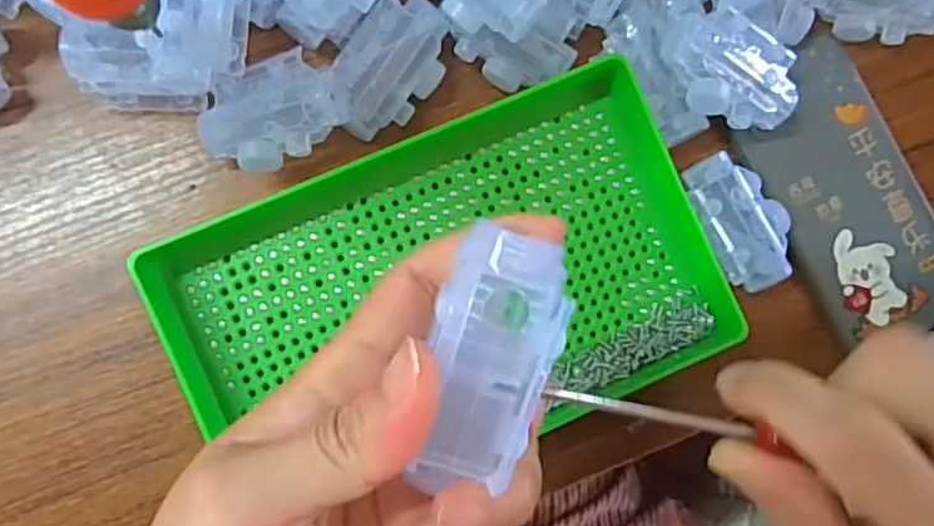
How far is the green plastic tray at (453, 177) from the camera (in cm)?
33.4
